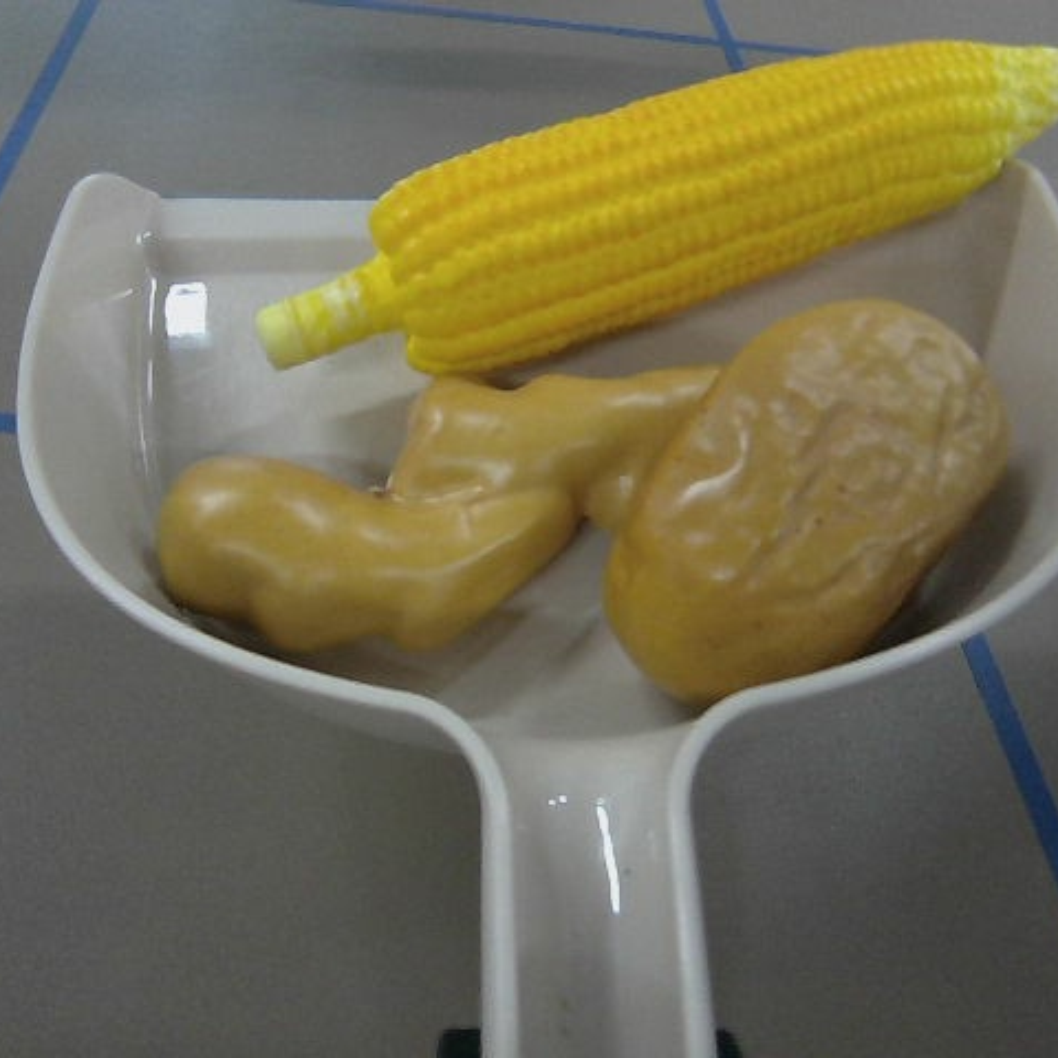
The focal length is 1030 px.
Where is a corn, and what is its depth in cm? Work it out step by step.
Pixel: (580, 230)
Opposite edges: (643, 99), (710, 295)
Apparent size = √((710 − 643)² + (295 − 99)²) = 207 px
Physical size ≈ 4.4 cm
Depth = focal length × physical size / apparent size = 1030 × 4.4 / 207 = 21.9 cm
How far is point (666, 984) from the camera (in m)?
0.13
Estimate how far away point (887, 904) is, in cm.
29.5
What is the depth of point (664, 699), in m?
0.20
